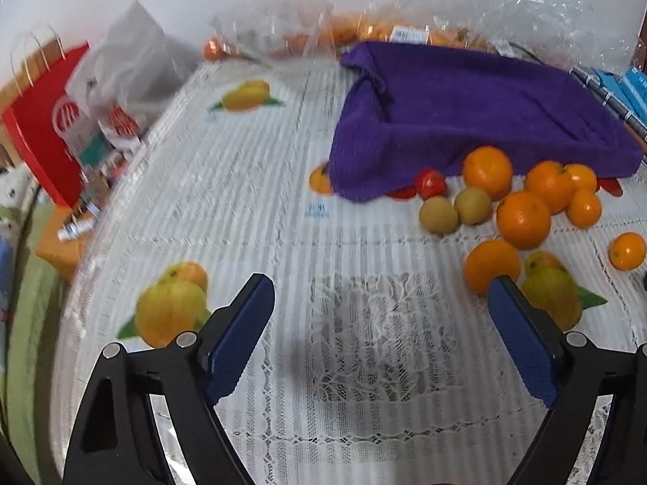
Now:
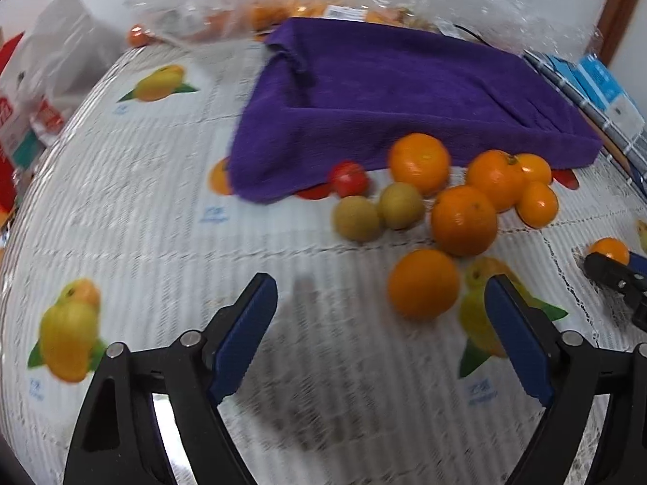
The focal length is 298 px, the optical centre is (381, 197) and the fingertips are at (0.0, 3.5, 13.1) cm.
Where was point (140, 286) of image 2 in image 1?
[249, 268]
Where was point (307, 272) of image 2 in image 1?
[398, 257]
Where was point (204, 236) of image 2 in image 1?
[309, 228]
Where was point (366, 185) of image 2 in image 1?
[445, 189]
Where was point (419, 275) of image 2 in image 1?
[487, 262]
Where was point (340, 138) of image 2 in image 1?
[421, 150]
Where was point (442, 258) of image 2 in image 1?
[507, 249]
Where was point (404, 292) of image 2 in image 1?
[475, 275]
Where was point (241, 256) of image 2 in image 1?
[343, 244]
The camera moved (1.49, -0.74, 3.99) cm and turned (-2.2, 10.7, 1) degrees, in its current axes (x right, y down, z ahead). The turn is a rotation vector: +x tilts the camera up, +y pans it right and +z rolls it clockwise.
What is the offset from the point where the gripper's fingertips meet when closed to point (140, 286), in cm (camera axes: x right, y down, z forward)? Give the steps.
In image 1: (249, 268)
Lens distortion: too large to triangulate
Depth ~ 11.3 cm
Right of the camera ~ -12.6 cm
Down from the camera ~ 4.7 cm
Offset = (right, down, depth) - fingertips = (-12.6, 4.7, 11.3) - (0.0, 3.5, 13.1) = (-12.6, 1.2, -1.8) cm
Is that point where the fingertips would close? no
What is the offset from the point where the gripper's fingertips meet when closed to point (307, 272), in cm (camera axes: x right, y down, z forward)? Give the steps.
In image 1: (398, 257)
Lens distortion: too large to triangulate
Depth ~ 14.6 cm
Right of the camera ~ -3.8 cm
Down from the camera ~ 3.8 cm
Offset = (right, down, depth) - fingertips = (-3.8, 3.8, 14.6) - (0.0, 3.5, 13.1) = (-3.8, 0.3, 1.5) cm
Is that point where the fingertips would close? maybe
